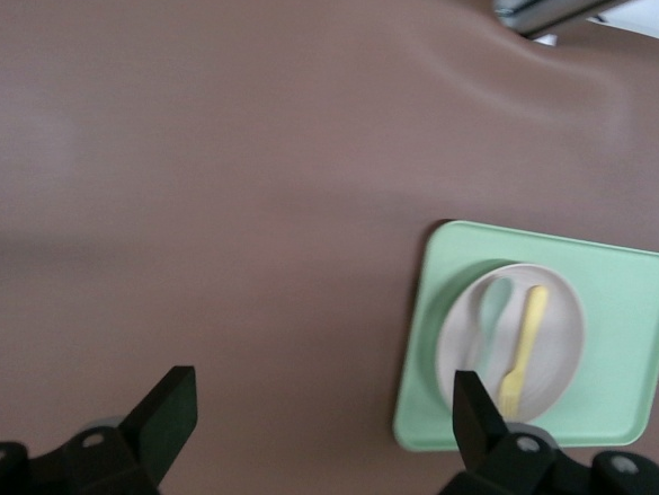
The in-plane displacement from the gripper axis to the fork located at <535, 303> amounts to 22.3 cm right and 5.5 cm down.
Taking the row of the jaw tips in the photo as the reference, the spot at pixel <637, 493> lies below it.
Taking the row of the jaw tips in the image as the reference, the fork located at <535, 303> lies above it.
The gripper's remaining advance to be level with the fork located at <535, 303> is 34.1 cm.
